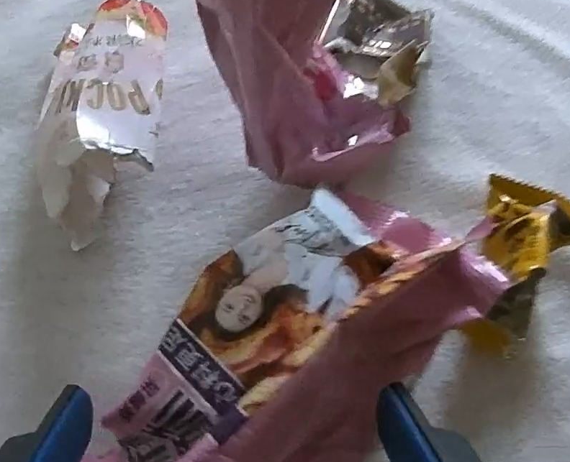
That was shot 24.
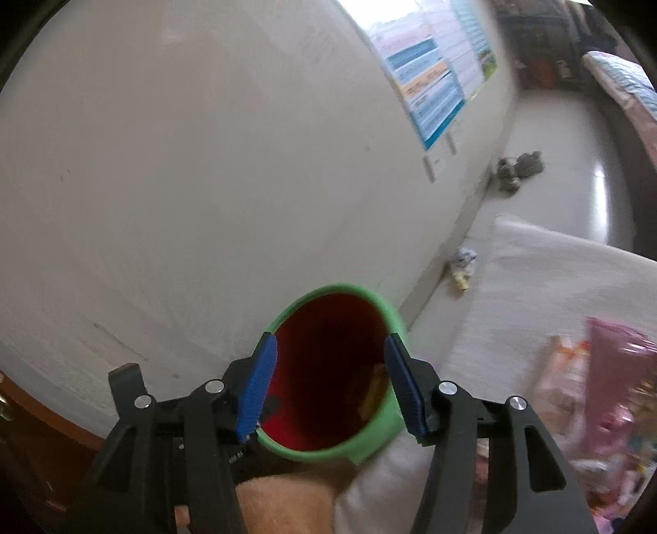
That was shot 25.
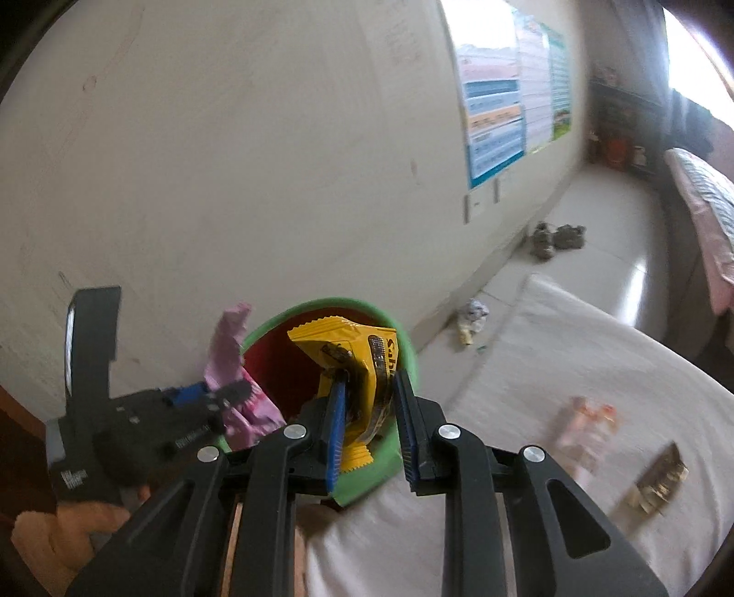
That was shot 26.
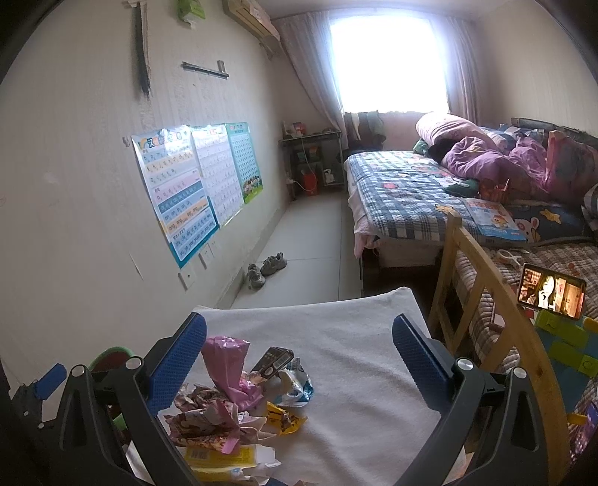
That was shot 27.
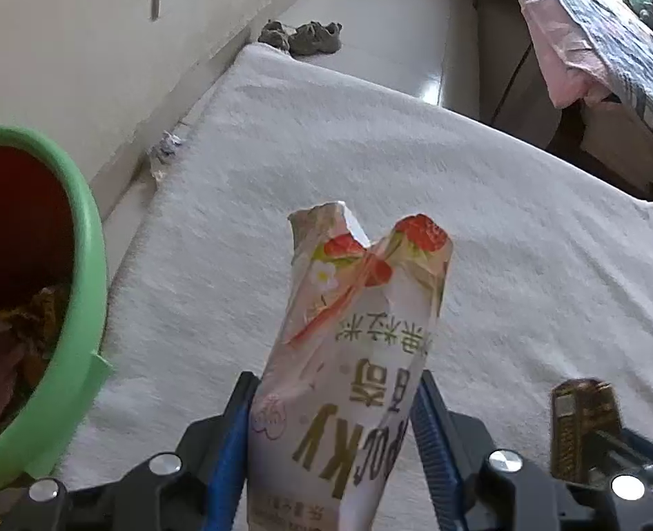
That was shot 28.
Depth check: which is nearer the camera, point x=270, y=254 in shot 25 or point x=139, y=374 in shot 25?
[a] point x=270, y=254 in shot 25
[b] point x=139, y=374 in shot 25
[b] point x=139, y=374 in shot 25

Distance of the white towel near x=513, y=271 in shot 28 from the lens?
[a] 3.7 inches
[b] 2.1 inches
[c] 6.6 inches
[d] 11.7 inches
[d] 11.7 inches

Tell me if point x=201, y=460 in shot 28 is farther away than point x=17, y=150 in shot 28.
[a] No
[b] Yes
[a] No

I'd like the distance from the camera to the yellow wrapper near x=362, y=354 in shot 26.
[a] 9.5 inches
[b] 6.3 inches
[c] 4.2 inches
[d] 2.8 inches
[c] 4.2 inches

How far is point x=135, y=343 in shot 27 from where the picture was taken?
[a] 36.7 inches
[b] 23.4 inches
[b] 23.4 inches

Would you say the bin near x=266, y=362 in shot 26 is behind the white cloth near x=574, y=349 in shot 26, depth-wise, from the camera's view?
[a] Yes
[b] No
[a] Yes

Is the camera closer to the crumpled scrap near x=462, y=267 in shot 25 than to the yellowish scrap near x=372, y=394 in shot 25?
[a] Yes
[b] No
[b] No

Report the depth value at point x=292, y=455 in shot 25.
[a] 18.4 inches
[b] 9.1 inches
[b] 9.1 inches

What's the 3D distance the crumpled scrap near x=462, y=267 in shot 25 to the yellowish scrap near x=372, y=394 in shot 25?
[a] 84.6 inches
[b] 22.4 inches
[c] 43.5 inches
[b] 22.4 inches

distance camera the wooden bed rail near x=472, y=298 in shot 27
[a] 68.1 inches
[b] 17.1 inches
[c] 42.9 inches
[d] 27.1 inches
[b] 17.1 inches

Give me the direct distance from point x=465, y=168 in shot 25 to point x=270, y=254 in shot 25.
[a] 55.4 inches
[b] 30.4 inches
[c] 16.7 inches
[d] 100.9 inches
[b] 30.4 inches

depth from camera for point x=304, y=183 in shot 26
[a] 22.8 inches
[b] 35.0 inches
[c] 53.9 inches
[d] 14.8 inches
[d] 14.8 inches

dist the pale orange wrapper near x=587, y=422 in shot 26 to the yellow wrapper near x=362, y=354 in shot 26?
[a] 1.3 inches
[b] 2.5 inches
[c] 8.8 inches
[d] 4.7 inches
[c] 8.8 inches

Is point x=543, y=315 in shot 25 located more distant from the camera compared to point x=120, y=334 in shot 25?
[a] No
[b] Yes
[a] No

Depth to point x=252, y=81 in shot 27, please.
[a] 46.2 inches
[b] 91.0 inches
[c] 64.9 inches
[c] 64.9 inches

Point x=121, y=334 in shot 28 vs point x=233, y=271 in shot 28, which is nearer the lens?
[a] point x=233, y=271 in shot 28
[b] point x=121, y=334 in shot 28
[b] point x=121, y=334 in shot 28

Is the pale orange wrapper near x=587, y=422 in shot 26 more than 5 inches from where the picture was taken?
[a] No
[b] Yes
[b] Yes

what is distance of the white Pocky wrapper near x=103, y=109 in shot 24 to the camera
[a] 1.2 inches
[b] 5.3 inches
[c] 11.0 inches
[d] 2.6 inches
[b] 5.3 inches

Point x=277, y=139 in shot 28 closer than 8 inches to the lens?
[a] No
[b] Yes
[a] No

